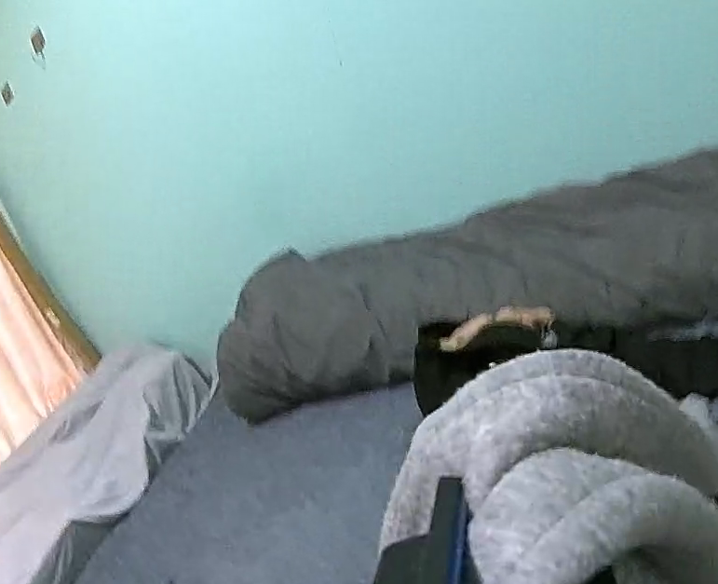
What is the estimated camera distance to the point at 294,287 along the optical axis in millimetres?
1198

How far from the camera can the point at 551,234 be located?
3.092ft

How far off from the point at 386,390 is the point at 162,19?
3.487 feet

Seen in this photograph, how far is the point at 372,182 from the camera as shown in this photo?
1.249 m

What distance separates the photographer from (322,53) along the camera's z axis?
116.0cm

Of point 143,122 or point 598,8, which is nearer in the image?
point 598,8

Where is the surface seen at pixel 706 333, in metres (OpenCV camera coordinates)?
(0.513, 0.056, 0.737)

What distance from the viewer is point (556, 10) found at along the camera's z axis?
0.926 meters

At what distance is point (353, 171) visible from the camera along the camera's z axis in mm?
1255

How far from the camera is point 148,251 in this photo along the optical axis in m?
1.651

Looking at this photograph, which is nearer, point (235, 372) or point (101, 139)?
point (235, 372)

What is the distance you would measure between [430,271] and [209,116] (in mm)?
717

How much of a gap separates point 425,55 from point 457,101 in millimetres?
116

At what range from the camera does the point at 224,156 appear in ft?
4.541

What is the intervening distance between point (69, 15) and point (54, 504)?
4.235 feet

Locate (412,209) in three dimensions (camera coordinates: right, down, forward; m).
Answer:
(0.112, -0.180, 1.235)

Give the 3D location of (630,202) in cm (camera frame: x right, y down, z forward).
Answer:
(44.9, -15.9, 87.7)

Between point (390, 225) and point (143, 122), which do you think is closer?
point (390, 225)

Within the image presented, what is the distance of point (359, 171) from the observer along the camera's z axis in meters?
1.252

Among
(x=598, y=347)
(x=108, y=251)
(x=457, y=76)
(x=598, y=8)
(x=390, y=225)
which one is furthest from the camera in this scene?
(x=108, y=251)

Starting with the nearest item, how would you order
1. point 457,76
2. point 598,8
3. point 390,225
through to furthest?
point 598,8, point 457,76, point 390,225

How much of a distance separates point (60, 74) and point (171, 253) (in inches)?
26.89

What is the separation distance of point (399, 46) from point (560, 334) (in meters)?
0.672
